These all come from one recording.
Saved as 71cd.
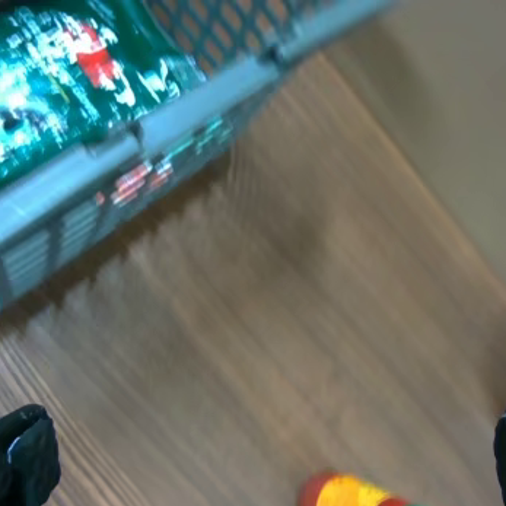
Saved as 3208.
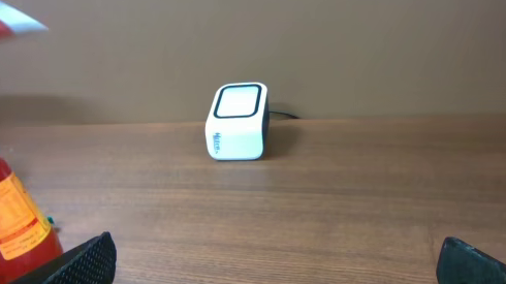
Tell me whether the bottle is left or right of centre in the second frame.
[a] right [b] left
[b] left
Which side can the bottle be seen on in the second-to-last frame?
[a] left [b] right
[b] right
